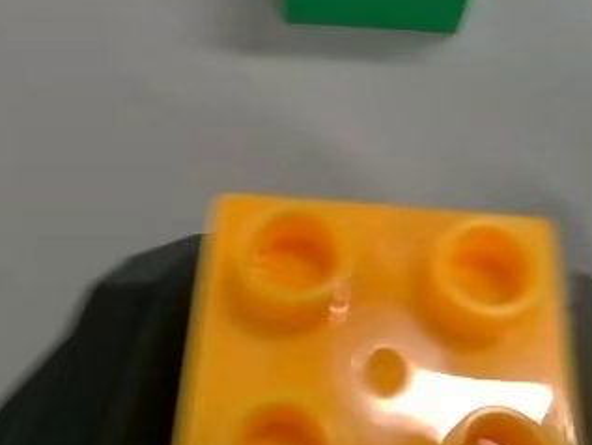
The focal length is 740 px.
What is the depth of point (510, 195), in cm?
10.6
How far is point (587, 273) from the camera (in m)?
0.10
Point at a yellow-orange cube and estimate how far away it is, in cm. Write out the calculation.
Position in the image: (381, 393)
Edge pixels: (182, 386), (579, 413)
Apparent size = sqrt((579 - 182)^2 + (413 - 386)^2) = 398 px
Actual size: about 3.7 cm
Distance from the camera = focal length * actual size / apparent size = 740 * 3.7 / 398 = 6.9 cm
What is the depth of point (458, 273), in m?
0.08
